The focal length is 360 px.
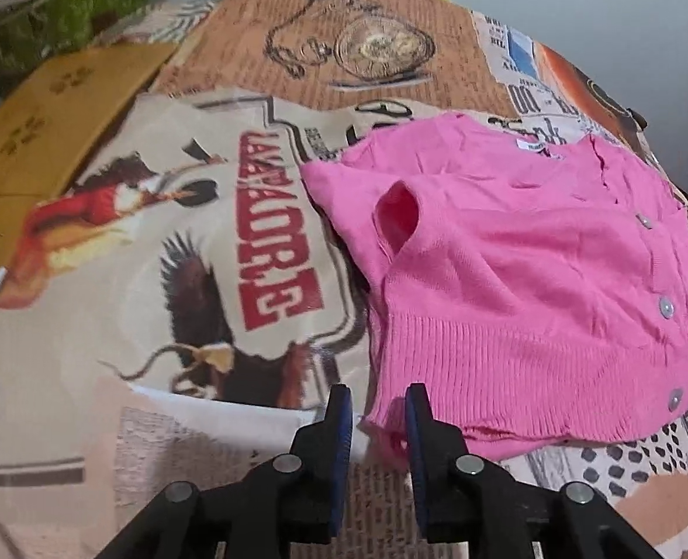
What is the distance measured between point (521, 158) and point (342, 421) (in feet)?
0.828

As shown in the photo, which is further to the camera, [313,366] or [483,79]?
[483,79]

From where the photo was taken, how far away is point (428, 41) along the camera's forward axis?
395mm

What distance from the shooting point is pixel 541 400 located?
0.133 meters

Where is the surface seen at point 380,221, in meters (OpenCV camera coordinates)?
(0.018, -0.029, 0.181)

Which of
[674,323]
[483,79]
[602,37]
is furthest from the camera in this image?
[602,37]

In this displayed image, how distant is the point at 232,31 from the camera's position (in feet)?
1.269

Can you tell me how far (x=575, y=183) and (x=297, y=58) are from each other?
0.348m

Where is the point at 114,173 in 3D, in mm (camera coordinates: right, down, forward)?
(-191, -89, 244)

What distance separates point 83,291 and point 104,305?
0.018m

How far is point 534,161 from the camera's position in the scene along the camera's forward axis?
0.835ft

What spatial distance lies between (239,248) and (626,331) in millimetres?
214

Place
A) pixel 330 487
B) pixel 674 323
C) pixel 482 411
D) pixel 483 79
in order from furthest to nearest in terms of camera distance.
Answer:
pixel 483 79 > pixel 674 323 > pixel 482 411 > pixel 330 487

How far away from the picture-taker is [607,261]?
6.54 inches

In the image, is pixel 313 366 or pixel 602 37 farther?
pixel 602 37

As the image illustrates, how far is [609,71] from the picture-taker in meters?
1.026

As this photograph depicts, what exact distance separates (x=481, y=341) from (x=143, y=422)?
156 millimetres

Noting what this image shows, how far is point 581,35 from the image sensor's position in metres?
0.936

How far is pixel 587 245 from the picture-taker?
16.7cm

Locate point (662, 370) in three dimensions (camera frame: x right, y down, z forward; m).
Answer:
(0.184, 0.050, 0.142)

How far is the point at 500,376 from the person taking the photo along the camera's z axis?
0.137 metres

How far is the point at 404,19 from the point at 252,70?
25.3cm

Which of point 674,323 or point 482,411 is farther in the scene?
point 674,323
